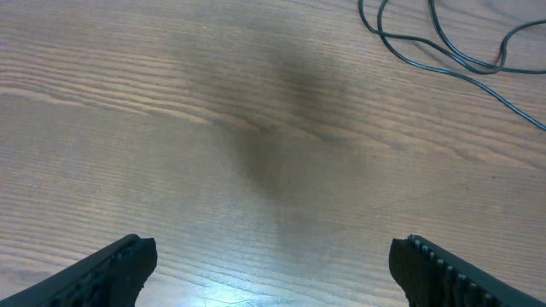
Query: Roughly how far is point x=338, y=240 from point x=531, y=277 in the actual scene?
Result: 218 mm
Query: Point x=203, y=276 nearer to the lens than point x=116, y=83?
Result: yes
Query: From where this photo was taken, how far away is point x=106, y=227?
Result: 307 mm
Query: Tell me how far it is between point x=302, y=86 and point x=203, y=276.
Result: 254 mm
